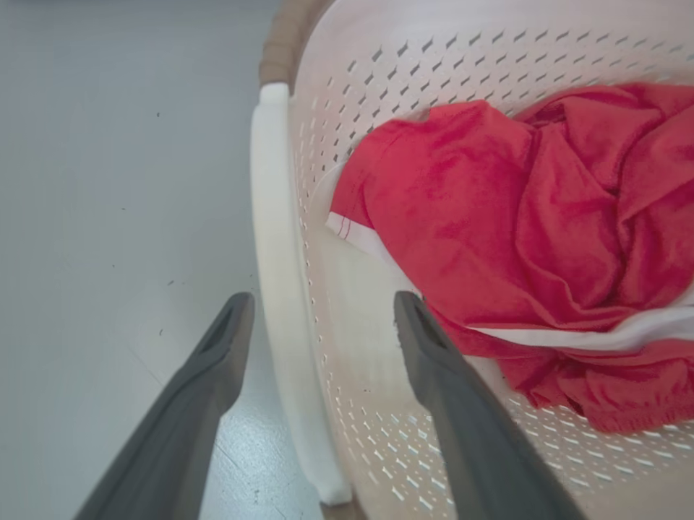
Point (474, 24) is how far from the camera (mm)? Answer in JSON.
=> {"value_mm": 162}
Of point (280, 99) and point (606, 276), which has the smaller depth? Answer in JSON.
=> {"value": "point (280, 99)"}
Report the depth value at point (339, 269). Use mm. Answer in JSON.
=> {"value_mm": 245}
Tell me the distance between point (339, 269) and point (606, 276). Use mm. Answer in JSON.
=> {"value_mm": 158}
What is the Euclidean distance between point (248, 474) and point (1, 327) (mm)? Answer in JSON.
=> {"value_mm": 191}
